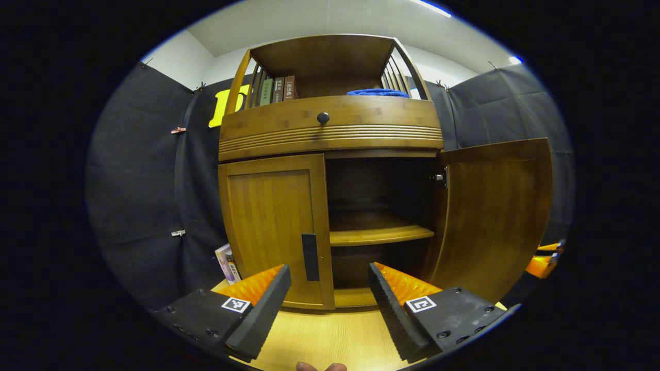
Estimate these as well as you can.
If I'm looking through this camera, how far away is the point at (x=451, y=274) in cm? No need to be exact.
It's 27 cm away.

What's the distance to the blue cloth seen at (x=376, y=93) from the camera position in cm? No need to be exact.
The blue cloth seen at (x=376, y=93) sits about 39 cm away.

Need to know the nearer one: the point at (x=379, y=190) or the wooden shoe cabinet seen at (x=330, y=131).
The wooden shoe cabinet seen at (x=330, y=131) is nearer.

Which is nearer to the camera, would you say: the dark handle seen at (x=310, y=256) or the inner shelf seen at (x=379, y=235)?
The dark handle, I think.

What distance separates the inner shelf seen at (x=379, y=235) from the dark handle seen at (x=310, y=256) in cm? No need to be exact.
Estimated: 18 cm.

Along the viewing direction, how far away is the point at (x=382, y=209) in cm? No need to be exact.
Estimated at 67 cm.

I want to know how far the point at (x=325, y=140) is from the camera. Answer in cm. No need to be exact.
I'd estimate 35 cm.

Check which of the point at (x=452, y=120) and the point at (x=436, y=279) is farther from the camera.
Farther: the point at (x=452, y=120)

